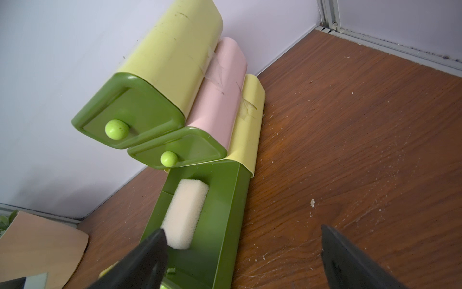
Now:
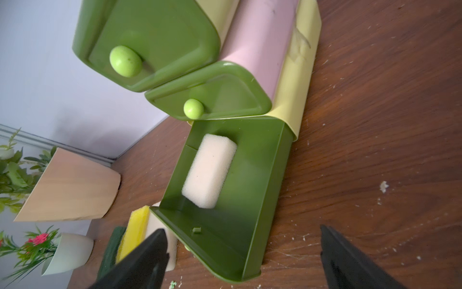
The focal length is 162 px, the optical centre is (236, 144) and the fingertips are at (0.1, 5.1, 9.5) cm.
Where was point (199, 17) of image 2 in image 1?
[171, 104]
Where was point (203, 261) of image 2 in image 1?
out of view
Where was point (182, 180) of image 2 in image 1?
[158, 225]
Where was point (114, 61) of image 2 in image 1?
[108, 129]
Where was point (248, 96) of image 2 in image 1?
[209, 147]
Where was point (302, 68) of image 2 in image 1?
[251, 123]
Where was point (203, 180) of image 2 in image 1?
[178, 222]
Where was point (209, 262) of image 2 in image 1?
out of view
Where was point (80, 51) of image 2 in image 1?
[77, 123]
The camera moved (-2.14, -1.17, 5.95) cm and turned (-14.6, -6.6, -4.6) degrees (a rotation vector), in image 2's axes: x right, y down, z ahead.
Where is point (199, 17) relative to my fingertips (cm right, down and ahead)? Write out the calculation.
Same point in image 1: (171, 104)
Lens distortion: small, but non-square pixels can throw off triangulation
Depth by eye ≈ 10.8 cm
Right of the camera ≈ -2.5 cm
Down from the camera ≈ -7.9 cm
Offset = (right, down, depth) − fingertips = (-2.5, -7.9, 10.8) − (0.1, 5.1, 9.5) = (-2.6, -13.0, 1.3) cm
If I closed now, would that point be between the fingertips? no
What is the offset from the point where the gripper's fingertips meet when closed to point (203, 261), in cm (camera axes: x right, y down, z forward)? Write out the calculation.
Same point in image 1: out of view, so can't triangulate
Depth by eye ≈ 16.3 cm
Right of the camera ≈ -3.4 cm
Down from the camera ≈ 11.1 cm
Offset = (right, down, depth) − fingertips = (-3.4, 11.1, 16.3) − (0.1, 5.1, 9.5) = (-3.5, 6.0, 6.8) cm
If I closed now, would that point be between the fingertips? no
